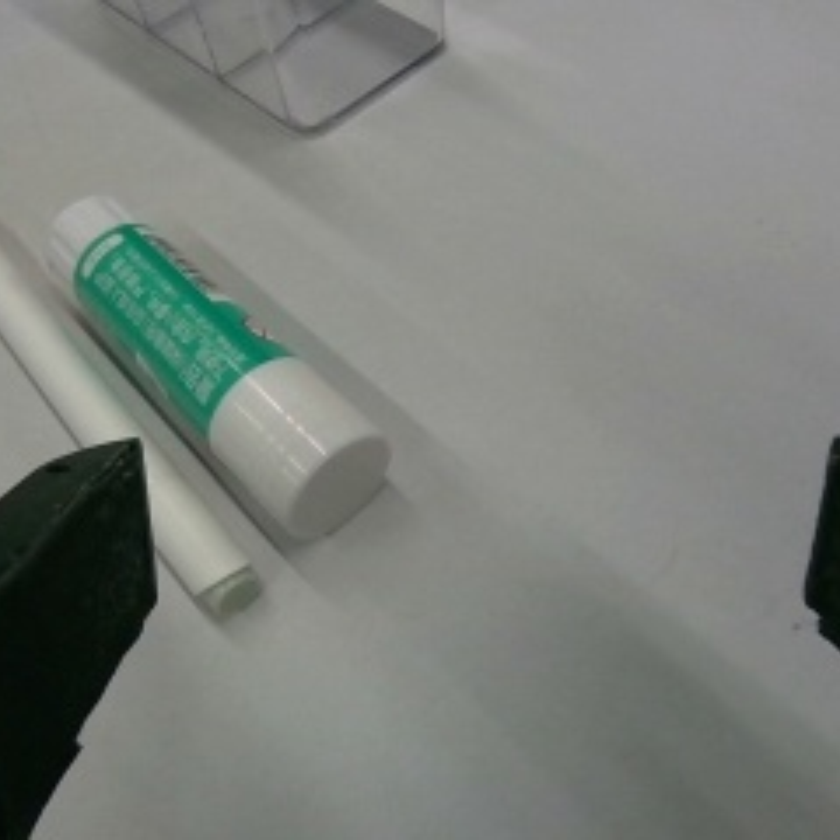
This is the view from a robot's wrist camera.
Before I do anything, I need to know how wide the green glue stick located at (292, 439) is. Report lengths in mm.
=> approx. 23 millimeters
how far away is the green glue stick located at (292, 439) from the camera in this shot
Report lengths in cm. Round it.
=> approx. 14 centimeters
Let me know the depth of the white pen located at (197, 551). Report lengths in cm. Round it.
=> approx. 14 centimeters
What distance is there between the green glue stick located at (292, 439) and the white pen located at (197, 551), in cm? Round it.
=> approx. 3 centimeters
